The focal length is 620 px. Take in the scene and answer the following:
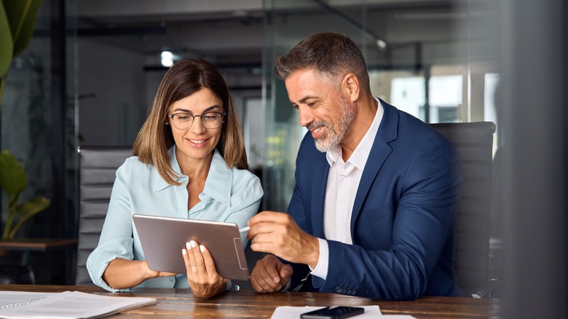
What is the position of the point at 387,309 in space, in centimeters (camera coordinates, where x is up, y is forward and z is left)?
(-33, 135, -23)

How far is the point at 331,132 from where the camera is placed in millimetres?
1841

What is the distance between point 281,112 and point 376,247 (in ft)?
9.99

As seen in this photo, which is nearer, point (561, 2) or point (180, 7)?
point (561, 2)

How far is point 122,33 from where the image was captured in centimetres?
737

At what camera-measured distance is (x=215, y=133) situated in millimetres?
1986

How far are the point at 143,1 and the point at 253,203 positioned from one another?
629 centimetres

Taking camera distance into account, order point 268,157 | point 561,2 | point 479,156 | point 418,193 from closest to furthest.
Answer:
point 561,2, point 479,156, point 418,193, point 268,157

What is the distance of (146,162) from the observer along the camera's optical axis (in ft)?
6.57

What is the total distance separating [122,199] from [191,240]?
540mm

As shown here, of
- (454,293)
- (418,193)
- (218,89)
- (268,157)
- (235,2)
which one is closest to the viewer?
(454,293)

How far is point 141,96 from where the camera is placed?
36.3 feet

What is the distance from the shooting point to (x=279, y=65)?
1863mm

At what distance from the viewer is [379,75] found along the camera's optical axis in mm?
4789

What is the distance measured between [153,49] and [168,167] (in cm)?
927

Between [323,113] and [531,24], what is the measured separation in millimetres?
1406

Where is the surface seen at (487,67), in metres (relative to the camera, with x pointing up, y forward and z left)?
(0.06, 0.44, -0.14)

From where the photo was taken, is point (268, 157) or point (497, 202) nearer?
point (497, 202)

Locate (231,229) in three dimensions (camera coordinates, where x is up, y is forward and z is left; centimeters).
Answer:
(-15, 134, 11)

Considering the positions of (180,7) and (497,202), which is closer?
(497,202)

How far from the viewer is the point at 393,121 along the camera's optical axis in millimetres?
1818

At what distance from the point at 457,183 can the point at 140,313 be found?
859 millimetres

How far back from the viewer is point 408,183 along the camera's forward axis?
1.67 metres
